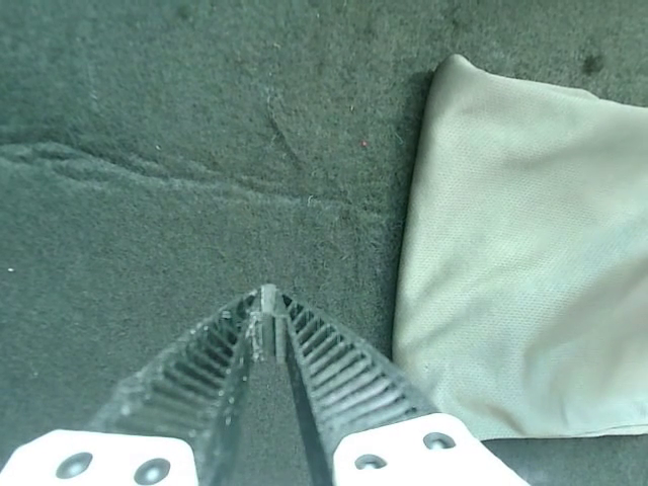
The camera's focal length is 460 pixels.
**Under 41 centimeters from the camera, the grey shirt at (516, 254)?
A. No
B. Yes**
B

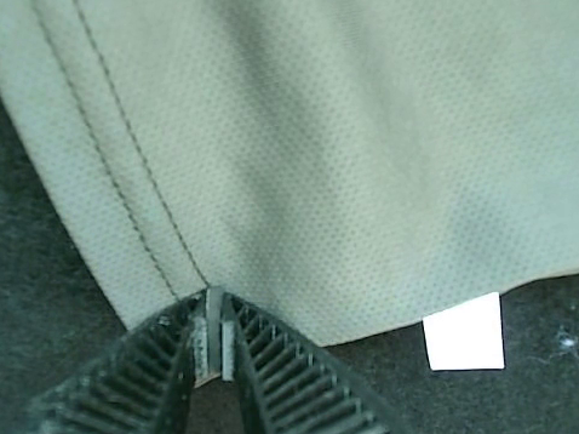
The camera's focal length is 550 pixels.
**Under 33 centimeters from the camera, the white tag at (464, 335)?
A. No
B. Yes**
B

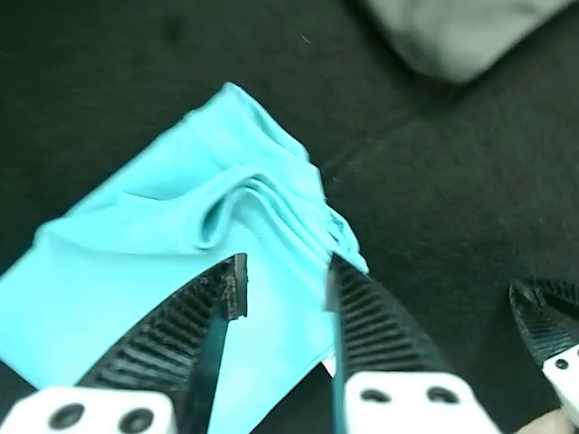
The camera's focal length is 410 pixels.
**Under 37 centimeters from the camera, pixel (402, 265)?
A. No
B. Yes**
B

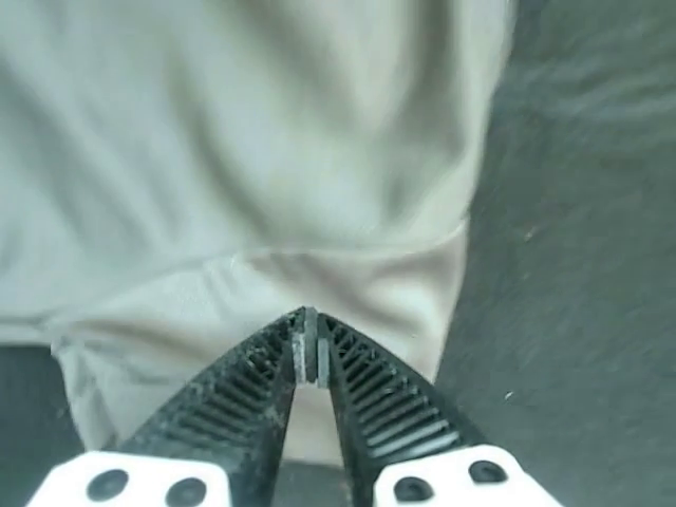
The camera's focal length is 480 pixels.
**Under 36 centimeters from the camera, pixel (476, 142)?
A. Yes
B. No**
A

